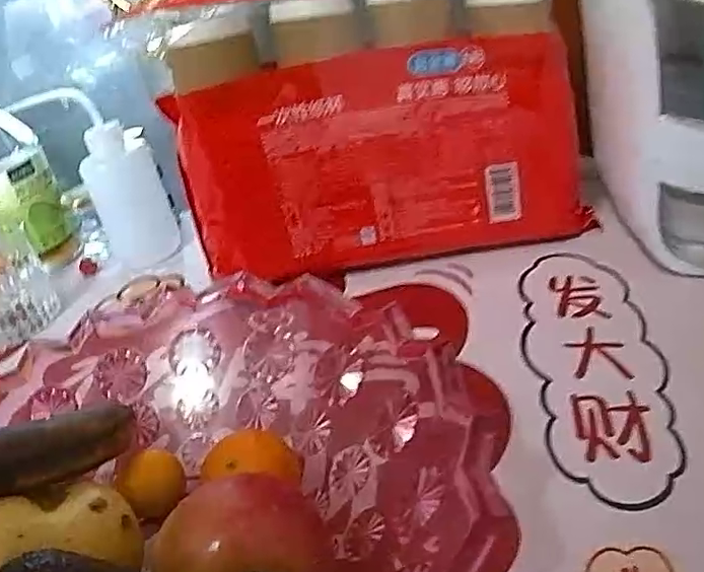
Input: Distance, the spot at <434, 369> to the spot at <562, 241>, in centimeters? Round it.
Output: 26
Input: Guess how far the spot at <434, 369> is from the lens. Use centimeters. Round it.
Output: 25
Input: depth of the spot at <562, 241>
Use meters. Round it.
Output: 0.46
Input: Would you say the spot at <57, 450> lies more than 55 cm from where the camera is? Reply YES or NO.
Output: NO
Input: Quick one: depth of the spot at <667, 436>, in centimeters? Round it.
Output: 29
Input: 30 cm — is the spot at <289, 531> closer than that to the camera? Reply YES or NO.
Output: YES
